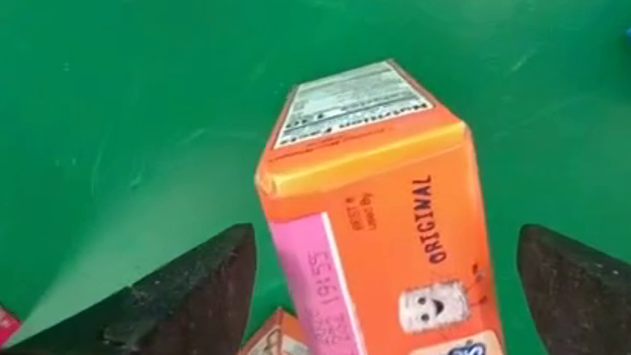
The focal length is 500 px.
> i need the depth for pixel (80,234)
23.4 centimeters.
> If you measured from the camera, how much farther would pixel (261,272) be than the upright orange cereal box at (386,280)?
14.0 centimeters.
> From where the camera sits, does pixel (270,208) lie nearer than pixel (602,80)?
Yes.
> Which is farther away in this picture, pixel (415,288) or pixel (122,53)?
Pixel (122,53).
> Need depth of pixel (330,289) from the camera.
10.0 centimeters.
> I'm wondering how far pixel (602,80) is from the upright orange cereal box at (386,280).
16.4 centimeters.
